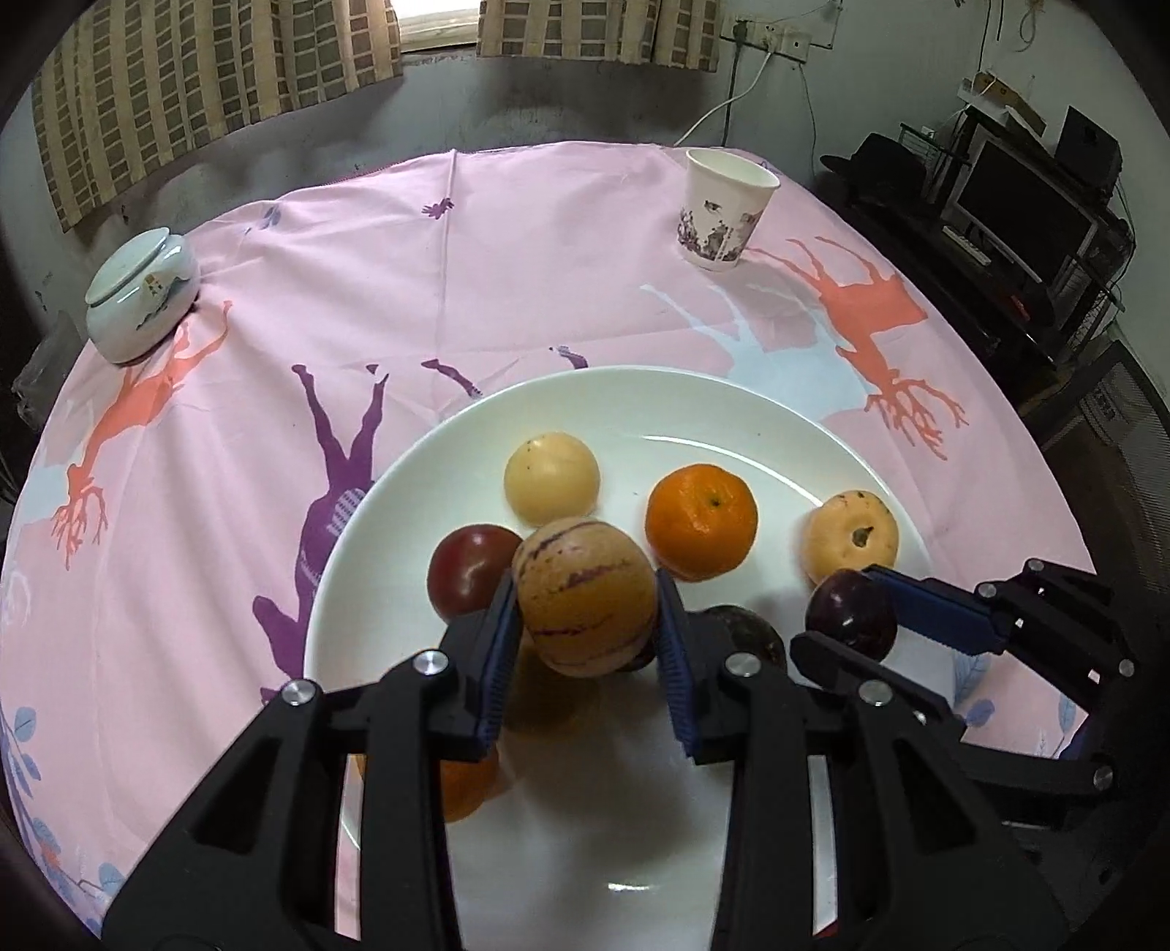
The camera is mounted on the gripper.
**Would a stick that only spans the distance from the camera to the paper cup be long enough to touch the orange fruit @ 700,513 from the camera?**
yes

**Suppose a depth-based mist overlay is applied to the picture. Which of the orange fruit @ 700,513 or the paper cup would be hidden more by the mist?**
the paper cup

